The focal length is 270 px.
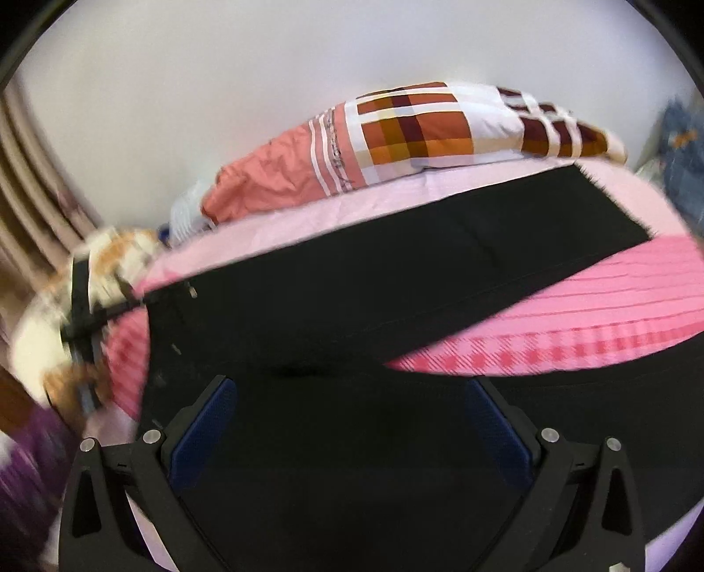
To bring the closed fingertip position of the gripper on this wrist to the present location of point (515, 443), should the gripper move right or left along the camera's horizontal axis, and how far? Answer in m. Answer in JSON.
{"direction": "right", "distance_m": 0.050}

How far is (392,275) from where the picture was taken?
0.963 ft

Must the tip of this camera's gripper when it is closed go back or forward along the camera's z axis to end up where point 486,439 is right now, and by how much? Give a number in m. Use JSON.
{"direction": "back", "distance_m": 0.046}

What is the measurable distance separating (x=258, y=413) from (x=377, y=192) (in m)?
0.360

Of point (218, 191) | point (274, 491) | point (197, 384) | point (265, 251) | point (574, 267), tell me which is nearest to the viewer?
point (274, 491)

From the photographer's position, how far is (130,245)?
1.751 ft

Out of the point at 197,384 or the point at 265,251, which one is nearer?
the point at 197,384

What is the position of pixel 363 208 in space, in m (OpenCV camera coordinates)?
(0.019, -0.138, 0.398)

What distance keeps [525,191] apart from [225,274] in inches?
18.55

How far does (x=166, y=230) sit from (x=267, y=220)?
1.139 ft

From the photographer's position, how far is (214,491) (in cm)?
18.4

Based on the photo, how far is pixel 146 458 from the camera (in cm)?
5.1

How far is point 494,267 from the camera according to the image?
25.4cm

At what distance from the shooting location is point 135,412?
294 millimetres

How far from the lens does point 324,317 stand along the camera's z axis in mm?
285

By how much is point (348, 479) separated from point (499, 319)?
0.186 m

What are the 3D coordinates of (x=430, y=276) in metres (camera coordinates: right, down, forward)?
(0.083, -0.024, 0.275)

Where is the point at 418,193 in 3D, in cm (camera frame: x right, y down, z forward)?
(10.2, -15.9, 37.9)

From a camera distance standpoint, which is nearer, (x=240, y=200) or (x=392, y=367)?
(x=392, y=367)

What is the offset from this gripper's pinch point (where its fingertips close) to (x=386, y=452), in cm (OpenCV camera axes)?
(2.5, 7.5, 4.5)

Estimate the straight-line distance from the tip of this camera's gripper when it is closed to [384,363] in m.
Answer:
0.107

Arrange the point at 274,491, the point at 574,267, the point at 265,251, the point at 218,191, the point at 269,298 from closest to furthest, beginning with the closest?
the point at 274,491, the point at 574,267, the point at 269,298, the point at 265,251, the point at 218,191

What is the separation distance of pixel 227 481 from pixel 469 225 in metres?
0.380

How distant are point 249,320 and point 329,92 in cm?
46.1

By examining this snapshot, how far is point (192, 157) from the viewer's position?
0.547 meters

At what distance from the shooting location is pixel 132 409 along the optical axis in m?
0.299

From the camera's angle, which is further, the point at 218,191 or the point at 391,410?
the point at 218,191
